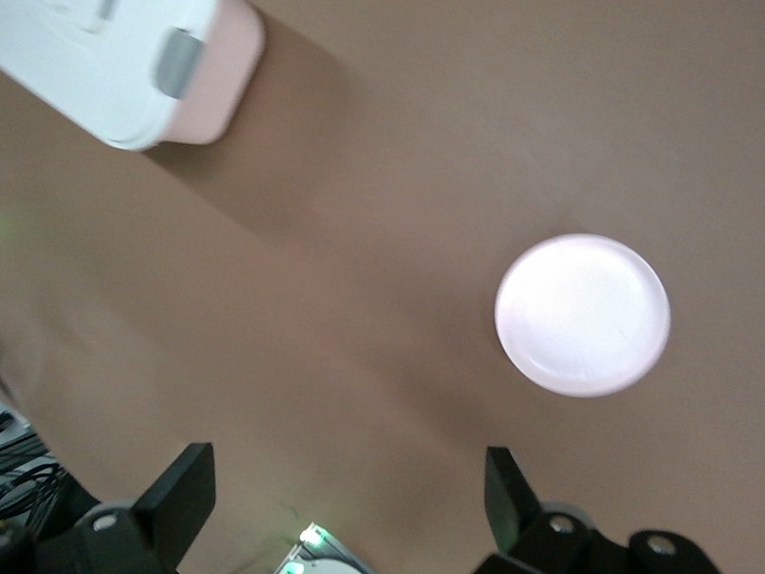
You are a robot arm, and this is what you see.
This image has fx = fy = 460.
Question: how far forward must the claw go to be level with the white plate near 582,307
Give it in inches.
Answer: 14.7 inches more.

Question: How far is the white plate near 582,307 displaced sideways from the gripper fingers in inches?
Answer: Roughly 9.6 inches to the right for the white plate near 582,307.

